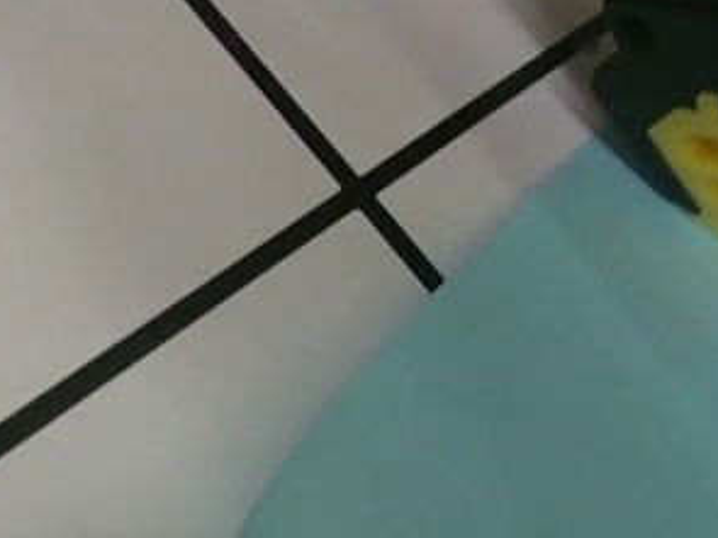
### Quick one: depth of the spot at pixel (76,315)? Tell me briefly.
129 millimetres from the camera.

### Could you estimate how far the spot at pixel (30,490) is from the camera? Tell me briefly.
Roughly 118 millimetres from the viewpoint.

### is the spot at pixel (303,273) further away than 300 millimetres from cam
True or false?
False.

